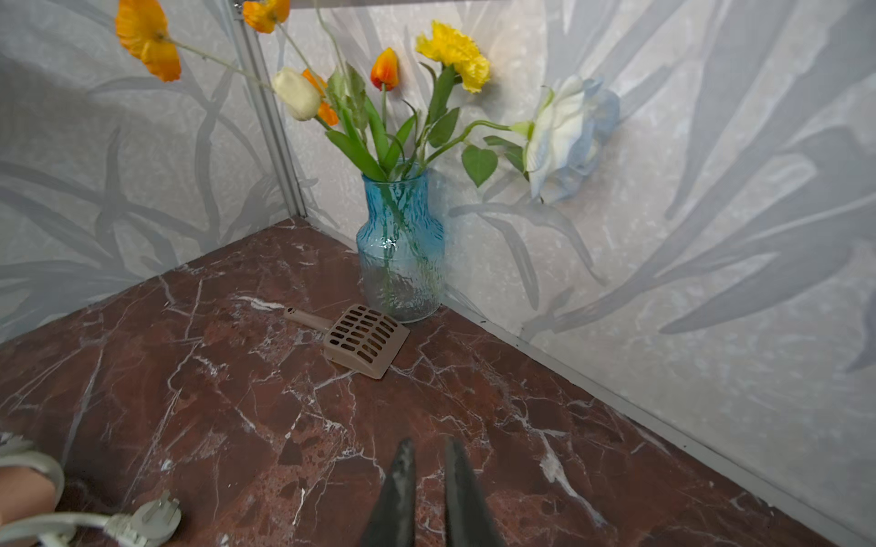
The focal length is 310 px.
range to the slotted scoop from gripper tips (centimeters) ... 32
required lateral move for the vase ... left
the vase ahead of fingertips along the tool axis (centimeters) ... 32
